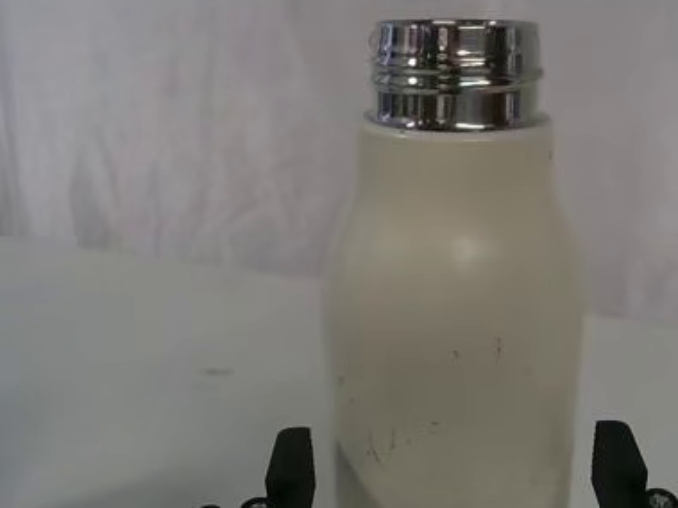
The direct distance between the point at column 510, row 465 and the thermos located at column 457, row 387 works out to 2.8 centimetres.
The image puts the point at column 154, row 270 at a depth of 65.3 centimetres.
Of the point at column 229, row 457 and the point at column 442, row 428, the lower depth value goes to the point at column 442, row 428.
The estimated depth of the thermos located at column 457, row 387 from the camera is 16.5 centimetres.
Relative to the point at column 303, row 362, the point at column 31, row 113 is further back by 29.4 centimetres.
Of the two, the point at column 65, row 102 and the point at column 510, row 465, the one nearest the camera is the point at column 510, row 465.
